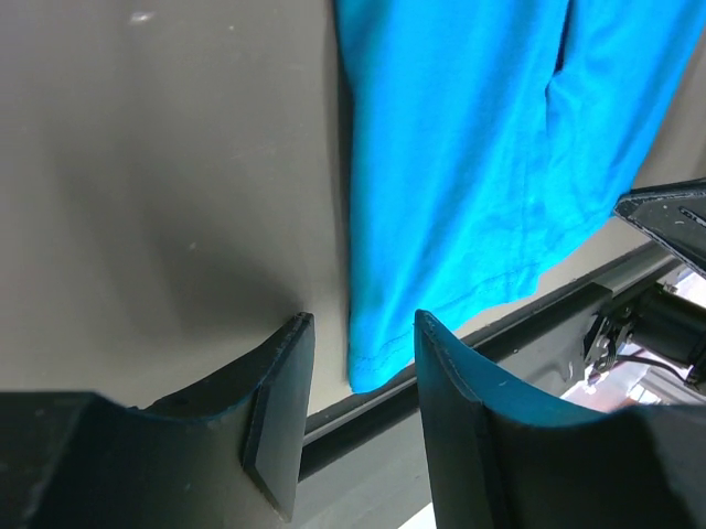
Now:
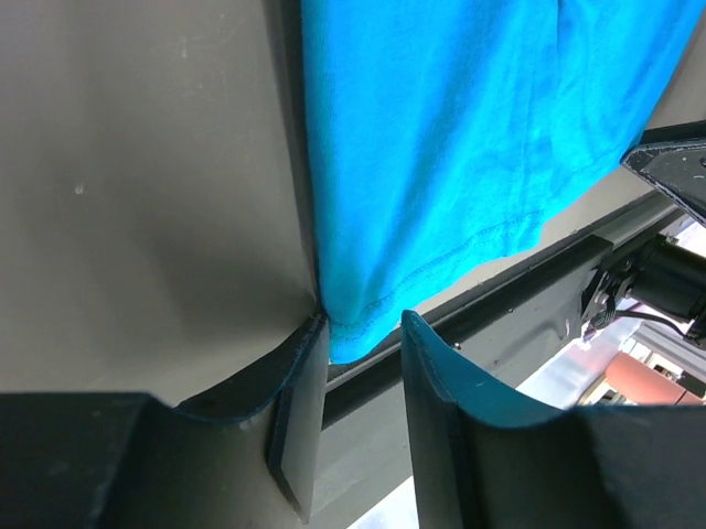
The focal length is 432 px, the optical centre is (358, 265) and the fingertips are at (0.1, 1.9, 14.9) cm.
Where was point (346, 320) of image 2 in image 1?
[369, 354]
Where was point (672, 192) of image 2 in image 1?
[657, 236]
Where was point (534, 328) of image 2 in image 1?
[538, 369]
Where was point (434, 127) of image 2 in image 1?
[447, 197]
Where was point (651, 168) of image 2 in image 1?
[637, 215]
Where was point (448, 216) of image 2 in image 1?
[457, 268]
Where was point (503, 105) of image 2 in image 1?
[503, 178]
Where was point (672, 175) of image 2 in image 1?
[656, 221]
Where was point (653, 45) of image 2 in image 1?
[633, 124]
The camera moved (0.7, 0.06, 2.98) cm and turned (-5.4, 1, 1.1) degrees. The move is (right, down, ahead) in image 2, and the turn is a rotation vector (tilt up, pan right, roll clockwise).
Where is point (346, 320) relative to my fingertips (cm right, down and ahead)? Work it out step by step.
Same point in image 1: (369, 354)
Lens distortion: small, but there's too little parallax to triangulate reliably
Depth ≈ 15.2 cm
Right of the camera = (x − centre x) × depth ÷ focal length = (346 − 358) × 15.2 ÷ 432 = -0.4 cm
Down from the camera = (y − centre y) × depth ÷ focal length = (320 − 265) × 15.2 ÷ 432 = 1.9 cm
Offset = (right, down, depth) − fingertips = (-0.4, 1.9, 15.2) − (0.1, 1.9, 14.9) = (-0.5, 0.0, 0.3) cm
Would the fingertips close on that exact spot? yes
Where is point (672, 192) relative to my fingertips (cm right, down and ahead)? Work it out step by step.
Same point in image 1: (657, 236)
Lens distortion: small
Corrected for the turn = (657, 236) rotated by (5.4, -1, -1.1) degrees = (648, 190)
Disparity in x = 648 − 672 = -24 px
Pixels from centre = 648 − 358 = 290 px
Depth = (focal length × move right − pixels from centre × move ahead) ÷ disparity = (432 × 0.7 − 290 × 2.98) ÷ (-24) = (302.4 − 864.2) ÷ (-24) = -561.8 ÷ (-24) = 23.4 cm
Right of the camera ≈ 17.2 cm
Down from the camera ≈ -4.0 cm
Offset = (right, down, depth) − fingertips = (17.2, -4.0, 23.4) − (0.1, 1.9, 14.9) = (17.1, -5.9, 8.5) cm
Would the fingertips close on that exact spot? no
